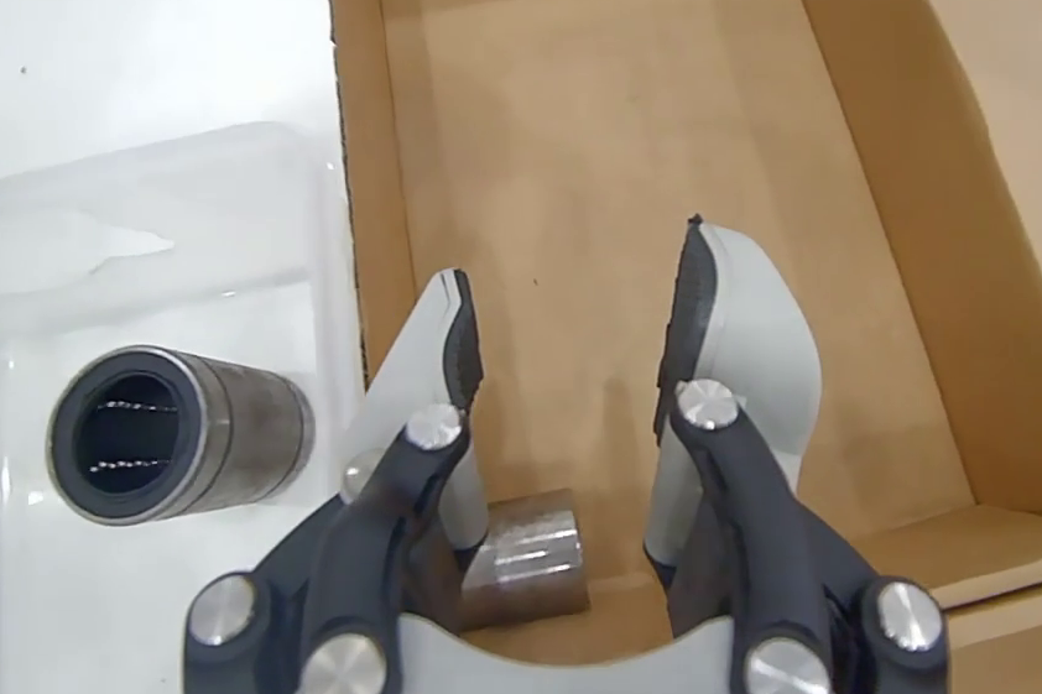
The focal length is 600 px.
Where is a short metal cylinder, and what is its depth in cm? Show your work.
Pixel: (532, 554)
Edge pixels: (511, 502), (526, 621)
Span in the image = √((526 - 511)² + (621 - 502)²) = 120 px
Real span ≈ 3.7 cm
Depth = focal length × real span / span in the image = 600 × 3.7 / 120 = 18.5 cm
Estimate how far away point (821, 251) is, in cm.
24.5
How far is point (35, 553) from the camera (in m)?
0.216
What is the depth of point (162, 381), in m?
0.169
